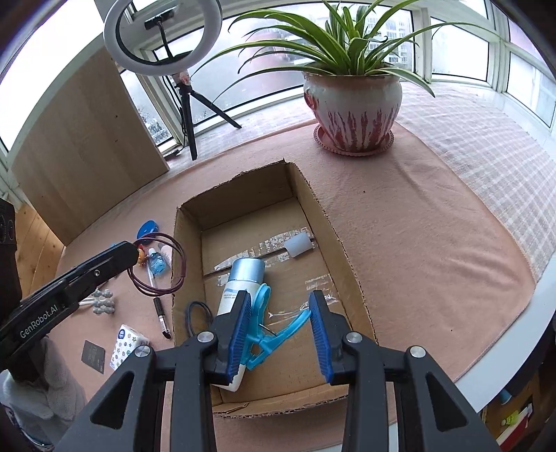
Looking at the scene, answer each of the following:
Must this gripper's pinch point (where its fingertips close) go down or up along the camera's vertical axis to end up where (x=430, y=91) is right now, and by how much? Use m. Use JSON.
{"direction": "up", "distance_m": 0.143}

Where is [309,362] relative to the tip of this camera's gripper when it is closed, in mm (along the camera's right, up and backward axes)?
(28, -82, -57)

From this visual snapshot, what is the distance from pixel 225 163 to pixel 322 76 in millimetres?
260

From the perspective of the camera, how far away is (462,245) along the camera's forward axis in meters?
0.203

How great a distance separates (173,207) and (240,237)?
0.187m

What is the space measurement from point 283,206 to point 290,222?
32mm

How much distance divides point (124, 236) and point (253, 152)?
33.6cm

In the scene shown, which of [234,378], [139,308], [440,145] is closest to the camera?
[234,378]

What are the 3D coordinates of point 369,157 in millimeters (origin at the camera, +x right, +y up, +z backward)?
(153, 143, -320)

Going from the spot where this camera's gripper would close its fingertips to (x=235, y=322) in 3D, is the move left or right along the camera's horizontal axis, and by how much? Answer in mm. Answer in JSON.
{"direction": "left", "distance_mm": 20}

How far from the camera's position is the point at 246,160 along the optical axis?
0.395m

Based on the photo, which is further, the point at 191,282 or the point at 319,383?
the point at 191,282

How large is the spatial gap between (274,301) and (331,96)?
0.273 m

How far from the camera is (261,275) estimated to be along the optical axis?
229mm

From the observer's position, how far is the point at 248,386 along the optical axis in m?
0.186

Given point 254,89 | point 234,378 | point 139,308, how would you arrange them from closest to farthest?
point 234,378 < point 139,308 < point 254,89

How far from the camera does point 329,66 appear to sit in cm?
21.8

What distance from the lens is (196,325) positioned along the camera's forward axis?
0.690ft

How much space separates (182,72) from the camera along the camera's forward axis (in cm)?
31.1

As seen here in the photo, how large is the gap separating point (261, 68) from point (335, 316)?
641mm

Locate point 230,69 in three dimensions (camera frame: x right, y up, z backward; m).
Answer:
(-0.132, 0.473, -0.437)

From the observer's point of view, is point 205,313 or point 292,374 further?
point 205,313

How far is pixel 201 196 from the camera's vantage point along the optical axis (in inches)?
10.61

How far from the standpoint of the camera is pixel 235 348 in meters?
0.077

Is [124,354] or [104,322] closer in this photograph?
[124,354]

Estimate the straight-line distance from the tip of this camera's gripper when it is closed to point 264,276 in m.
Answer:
0.123

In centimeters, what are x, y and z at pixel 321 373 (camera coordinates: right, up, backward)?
(4.1, -12.9, -17.8)
